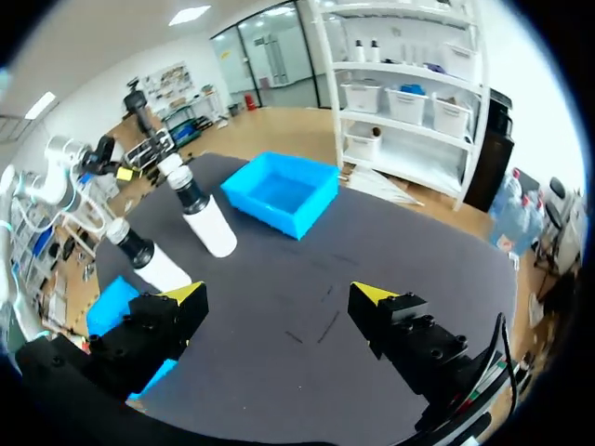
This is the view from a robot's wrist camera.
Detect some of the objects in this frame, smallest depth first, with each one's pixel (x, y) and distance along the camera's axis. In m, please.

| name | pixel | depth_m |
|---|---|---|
| white bottle with black top | [148, 260] | 0.248 |
| white bottle with black top | [201, 211] | 0.307 |
| blue plastic bin | [287, 193] | 0.488 |
| white plastic basket | [405, 107] | 0.957 |
| white storage shelf | [382, 118] | 1.134 |
| white plastic basket | [363, 97] | 1.153 |
| white plastic basket | [363, 144] | 1.411 |
| red fire extinguisher | [250, 103] | 3.933 |

